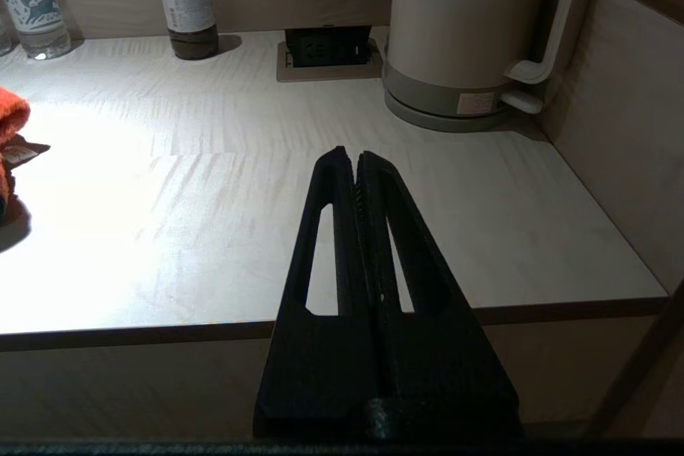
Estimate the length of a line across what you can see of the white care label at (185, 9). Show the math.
Actual size ≈ 5.9 cm
Endpoints: (165, 13), (211, 5)
Apparent size = √((211 - 165)² + (13 - 5)²) = 47 px
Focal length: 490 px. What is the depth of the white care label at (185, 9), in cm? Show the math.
Depth = focal length · actual size / apparent size = 490 · 5.9 / 47 = 61.5 cm
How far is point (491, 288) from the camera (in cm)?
33.9
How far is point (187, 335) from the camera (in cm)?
32.3
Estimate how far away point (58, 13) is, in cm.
66.0
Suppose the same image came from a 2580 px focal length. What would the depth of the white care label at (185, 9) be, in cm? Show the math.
Depth = focal length · actual size / apparent size = 2580 · 5.9 / 47 = 323.9 cm
